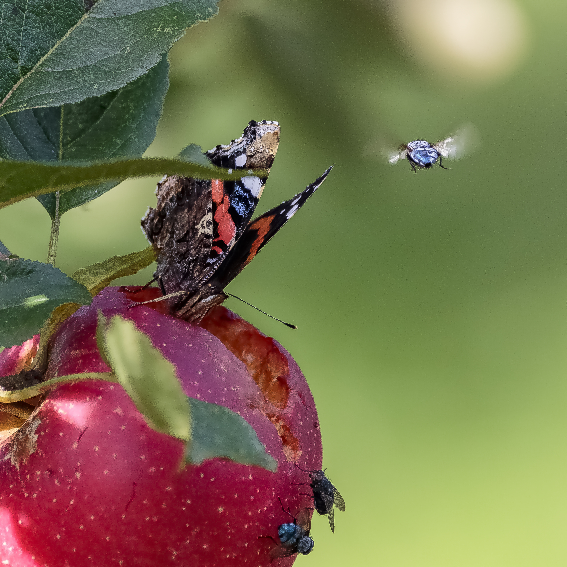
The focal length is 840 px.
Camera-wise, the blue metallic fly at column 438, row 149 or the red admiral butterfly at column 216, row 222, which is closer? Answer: The red admiral butterfly, it seems.
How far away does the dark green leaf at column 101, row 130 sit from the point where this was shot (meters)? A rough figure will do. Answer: 0.14 meters from the camera.
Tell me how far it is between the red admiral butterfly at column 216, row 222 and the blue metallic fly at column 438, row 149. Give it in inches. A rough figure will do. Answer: Somewhere around 3 inches.
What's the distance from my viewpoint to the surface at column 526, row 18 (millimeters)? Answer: The depth is 246 millimeters.
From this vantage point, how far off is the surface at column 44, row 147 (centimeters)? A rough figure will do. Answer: I'd estimate 14 centimeters.
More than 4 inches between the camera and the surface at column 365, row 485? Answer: yes
